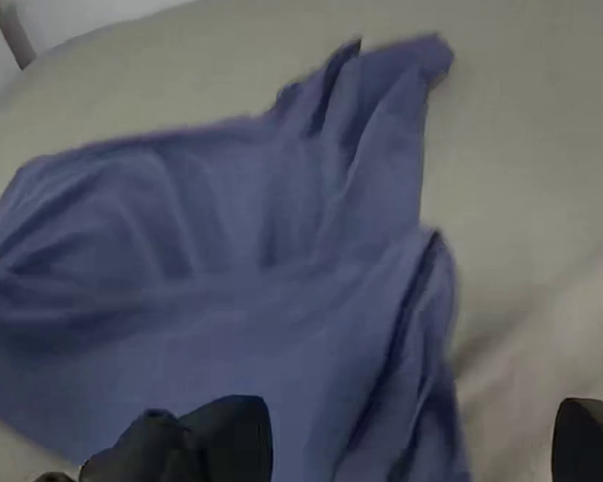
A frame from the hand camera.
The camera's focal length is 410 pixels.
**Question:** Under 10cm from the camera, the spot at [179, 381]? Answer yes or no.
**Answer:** no

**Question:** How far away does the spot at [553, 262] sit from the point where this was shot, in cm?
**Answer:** 20.9cm

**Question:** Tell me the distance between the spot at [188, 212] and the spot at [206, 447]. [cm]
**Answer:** 25.7cm

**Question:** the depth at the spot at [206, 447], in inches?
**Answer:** 3.0in

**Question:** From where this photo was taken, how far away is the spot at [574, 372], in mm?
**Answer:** 169mm

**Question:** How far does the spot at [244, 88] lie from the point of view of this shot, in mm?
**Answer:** 456mm

